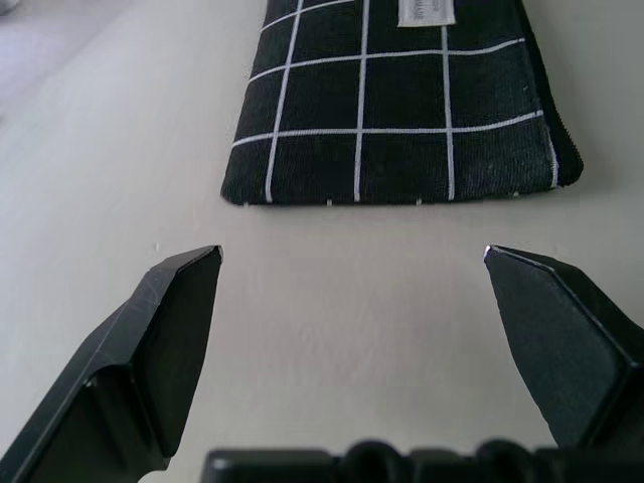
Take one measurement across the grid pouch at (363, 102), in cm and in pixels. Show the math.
Physical size ≈ 13.1 cm
Endpoints: (244, 102), (553, 102)
Apparent size = 553 - 244 = 309 px
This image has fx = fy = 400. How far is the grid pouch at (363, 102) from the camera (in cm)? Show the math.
Distance = focal length × physical size / apparent size = 400 × 13.1 / 309 = 17.0 cm
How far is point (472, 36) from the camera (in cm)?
16.7
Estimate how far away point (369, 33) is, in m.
0.18
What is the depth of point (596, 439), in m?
0.06
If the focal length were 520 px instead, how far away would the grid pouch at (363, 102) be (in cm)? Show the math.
Distance = focal length × physical size / apparent size = 520 × 13.1 / 309 = 22.0 cm
